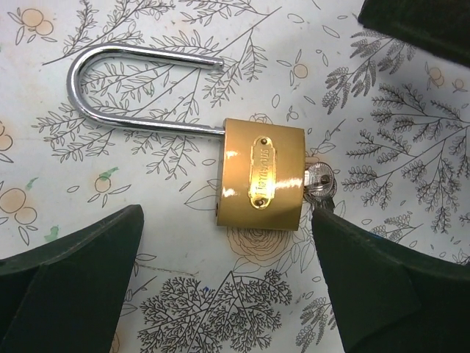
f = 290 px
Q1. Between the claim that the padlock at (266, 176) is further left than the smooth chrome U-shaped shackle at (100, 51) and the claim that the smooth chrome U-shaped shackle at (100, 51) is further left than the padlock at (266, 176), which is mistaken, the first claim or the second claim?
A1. The first claim

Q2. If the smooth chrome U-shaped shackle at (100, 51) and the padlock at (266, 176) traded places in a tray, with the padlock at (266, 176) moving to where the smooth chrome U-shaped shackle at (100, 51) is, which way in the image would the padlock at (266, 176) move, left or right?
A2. Left

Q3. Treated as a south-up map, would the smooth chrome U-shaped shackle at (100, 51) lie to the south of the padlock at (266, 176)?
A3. Yes

